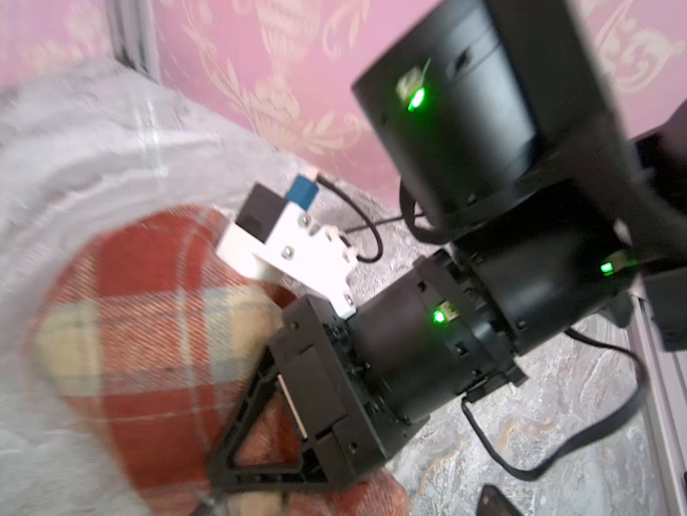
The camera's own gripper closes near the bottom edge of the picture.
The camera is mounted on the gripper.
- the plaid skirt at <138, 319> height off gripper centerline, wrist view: 0.2 inches up
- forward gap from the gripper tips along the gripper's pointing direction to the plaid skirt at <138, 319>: 3.4 inches
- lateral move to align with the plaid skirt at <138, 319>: 4.1 inches to the left
